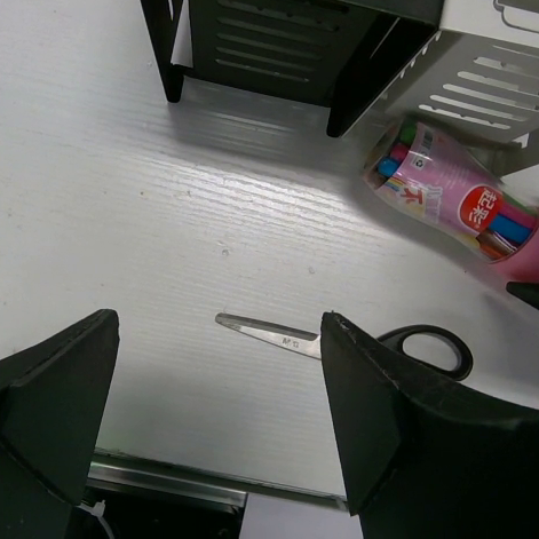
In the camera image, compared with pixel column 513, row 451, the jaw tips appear higher.
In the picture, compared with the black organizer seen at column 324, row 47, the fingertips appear lower.
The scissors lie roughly 139 mm from the fingertips.
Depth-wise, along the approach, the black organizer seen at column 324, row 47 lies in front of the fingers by 118 mm.
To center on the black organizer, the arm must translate right.
